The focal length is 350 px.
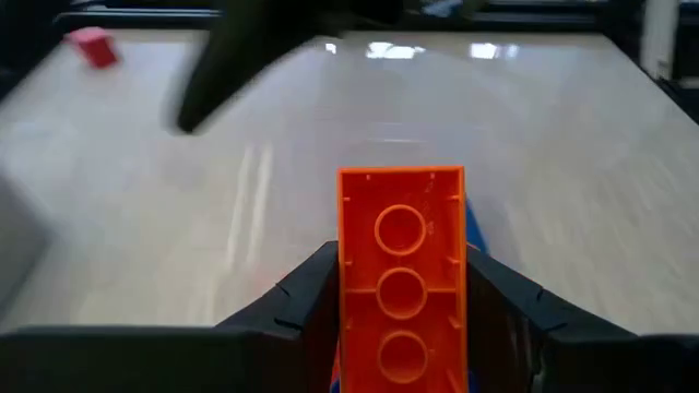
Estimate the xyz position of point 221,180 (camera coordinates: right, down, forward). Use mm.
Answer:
(-112, -16, 300)

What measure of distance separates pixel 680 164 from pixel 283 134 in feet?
1.237

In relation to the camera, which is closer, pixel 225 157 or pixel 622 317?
pixel 622 317

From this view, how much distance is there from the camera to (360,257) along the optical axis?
0.295 ft

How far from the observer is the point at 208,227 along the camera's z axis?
0.270 m

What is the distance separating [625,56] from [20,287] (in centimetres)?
66.3

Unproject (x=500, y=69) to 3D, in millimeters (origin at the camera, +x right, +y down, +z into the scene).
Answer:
(179, -158, 425)

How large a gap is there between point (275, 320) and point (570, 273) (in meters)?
0.260

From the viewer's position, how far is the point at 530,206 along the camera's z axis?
29.2 centimetres

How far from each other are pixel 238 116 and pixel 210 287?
186 millimetres

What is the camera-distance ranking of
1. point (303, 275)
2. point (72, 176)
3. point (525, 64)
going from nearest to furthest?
point (303, 275), point (72, 176), point (525, 64)

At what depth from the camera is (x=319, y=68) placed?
0.415m

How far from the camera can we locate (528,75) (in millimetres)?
418

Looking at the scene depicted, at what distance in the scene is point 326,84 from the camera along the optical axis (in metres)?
0.394

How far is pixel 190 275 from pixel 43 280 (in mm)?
99

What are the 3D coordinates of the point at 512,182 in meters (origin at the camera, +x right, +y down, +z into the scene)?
(0.140, -0.015, 0.308)

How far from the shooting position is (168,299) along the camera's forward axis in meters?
0.232

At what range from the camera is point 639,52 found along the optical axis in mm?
443

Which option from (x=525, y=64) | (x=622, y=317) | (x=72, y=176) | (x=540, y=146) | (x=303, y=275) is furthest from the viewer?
(x=525, y=64)

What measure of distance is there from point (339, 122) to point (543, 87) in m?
0.244

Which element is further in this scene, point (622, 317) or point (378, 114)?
point (378, 114)

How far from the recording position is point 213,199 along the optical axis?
28.7cm

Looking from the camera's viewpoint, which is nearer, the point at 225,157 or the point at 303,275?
the point at 303,275
